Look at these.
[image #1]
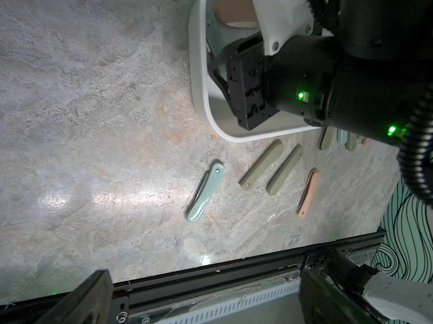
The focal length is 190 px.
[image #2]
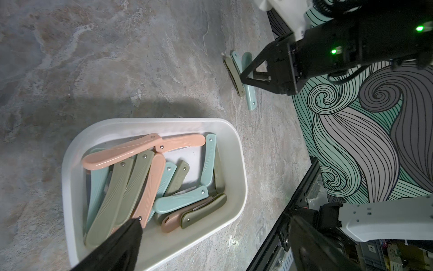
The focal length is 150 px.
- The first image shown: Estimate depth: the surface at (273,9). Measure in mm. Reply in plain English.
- It's 157 millimetres away.
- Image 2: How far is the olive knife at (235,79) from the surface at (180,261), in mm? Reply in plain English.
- Straight line: 381 millimetres.
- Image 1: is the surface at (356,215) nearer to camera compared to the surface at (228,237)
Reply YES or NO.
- NO.
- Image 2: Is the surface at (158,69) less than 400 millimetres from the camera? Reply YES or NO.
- YES.
